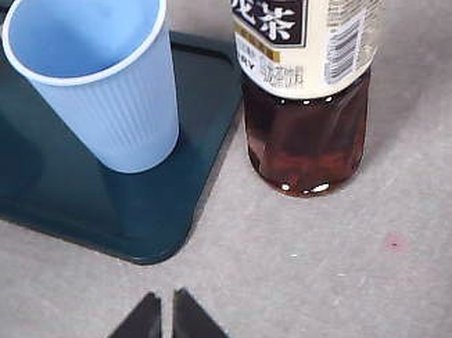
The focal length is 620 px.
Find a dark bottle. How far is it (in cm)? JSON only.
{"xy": [309, 11], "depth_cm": 22.9}
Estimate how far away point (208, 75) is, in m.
0.410
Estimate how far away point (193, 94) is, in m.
0.403
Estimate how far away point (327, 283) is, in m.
0.331
